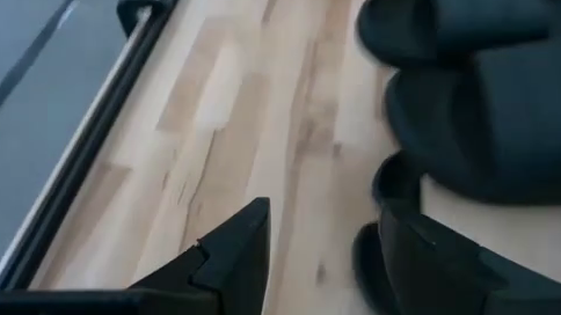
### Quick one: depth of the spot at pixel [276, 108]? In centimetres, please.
I'd say 47.6 centimetres.

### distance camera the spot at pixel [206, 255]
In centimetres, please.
Close to 7.1 centimetres.

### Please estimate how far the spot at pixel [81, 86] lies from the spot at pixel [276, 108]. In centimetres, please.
It's about 146.4 centimetres.

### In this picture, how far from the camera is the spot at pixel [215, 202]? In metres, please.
That's 0.410 metres.

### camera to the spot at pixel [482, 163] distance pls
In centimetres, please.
Approximately 23.3 centimetres.

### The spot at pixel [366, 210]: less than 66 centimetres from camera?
Yes.

